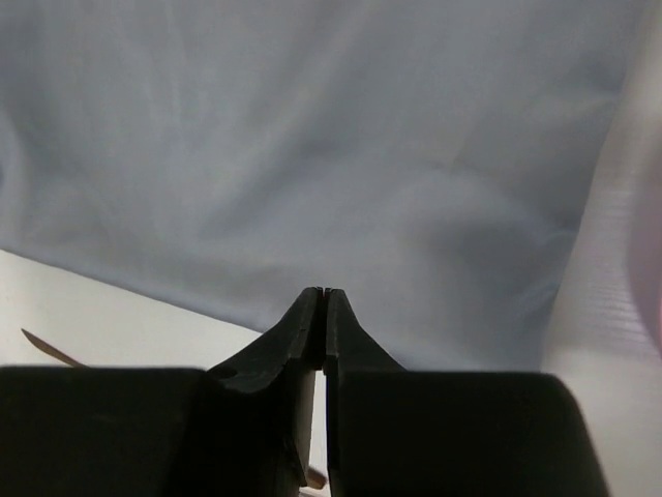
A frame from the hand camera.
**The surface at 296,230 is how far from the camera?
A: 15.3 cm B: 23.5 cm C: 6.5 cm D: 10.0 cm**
B: 23.5 cm

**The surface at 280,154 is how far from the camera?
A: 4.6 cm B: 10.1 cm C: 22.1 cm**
C: 22.1 cm

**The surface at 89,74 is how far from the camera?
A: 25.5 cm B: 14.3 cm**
A: 25.5 cm

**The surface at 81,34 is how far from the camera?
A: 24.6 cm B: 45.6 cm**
A: 24.6 cm

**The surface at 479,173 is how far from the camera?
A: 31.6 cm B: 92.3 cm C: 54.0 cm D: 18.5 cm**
D: 18.5 cm

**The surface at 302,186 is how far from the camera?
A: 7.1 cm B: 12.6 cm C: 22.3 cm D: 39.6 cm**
C: 22.3 cm

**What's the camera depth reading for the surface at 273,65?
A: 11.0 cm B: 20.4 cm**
B: 20.4 cm

